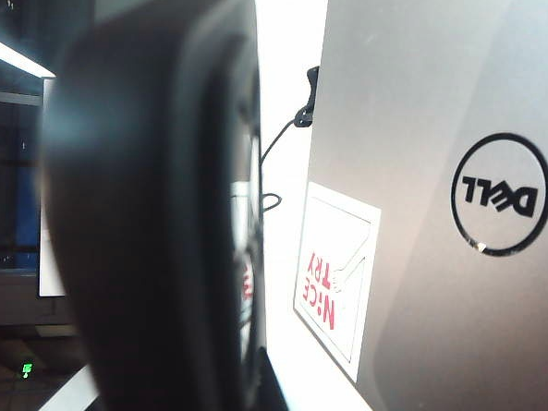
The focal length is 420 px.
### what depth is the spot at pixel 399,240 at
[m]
0.185 m

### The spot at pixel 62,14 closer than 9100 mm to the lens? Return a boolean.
true

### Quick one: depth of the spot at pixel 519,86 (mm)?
130 mm

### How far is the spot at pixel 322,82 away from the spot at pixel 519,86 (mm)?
157 mm

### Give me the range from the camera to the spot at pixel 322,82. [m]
0.274 m

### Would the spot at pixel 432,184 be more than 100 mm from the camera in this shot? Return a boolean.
true

